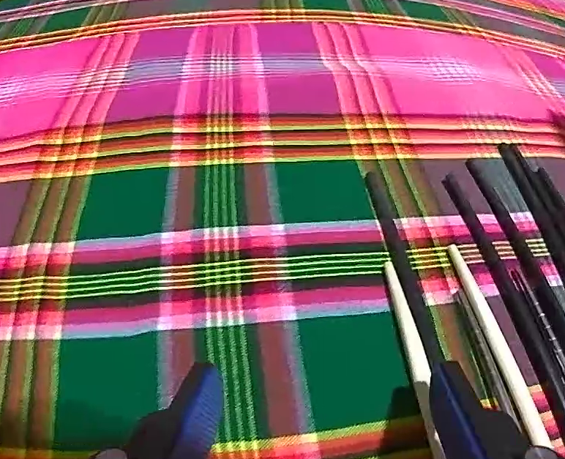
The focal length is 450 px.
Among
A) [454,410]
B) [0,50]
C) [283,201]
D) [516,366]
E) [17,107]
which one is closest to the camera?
[454,410]

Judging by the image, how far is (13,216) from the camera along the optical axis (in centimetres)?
16.3

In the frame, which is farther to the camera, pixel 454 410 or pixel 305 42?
pixel 305 42

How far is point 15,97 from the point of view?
21.6cm

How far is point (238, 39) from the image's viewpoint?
0.857ft

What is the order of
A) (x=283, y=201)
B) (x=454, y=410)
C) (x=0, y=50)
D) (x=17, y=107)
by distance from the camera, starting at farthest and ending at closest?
(x=0, y=50) > (x=17, y=107) > (x=283, y=201) > (x=454, y=410)

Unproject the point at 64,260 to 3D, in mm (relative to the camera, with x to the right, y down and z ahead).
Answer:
(-80, 10, 151)

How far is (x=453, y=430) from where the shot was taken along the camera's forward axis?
89mm

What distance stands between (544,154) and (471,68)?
0.084 metres

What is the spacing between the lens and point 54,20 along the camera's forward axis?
28.7 cm

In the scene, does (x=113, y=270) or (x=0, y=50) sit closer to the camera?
(x=113, y=270)

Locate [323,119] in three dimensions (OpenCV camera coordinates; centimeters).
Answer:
(1.9, -5.3, 21.1)

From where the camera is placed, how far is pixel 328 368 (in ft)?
0.436

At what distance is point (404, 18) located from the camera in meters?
0.304

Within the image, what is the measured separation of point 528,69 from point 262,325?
0.897ft

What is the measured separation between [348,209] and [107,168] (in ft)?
0.338

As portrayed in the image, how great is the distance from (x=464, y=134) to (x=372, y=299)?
0.377 feet

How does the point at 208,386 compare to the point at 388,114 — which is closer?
the point at 208,386

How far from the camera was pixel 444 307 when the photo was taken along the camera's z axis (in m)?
0.149

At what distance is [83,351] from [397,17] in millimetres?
302

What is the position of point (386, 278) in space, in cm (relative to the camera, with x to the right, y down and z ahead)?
(3.7, 1.7, 15.6)

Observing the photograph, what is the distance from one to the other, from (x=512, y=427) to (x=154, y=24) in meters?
0.300

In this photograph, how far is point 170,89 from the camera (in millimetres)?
219
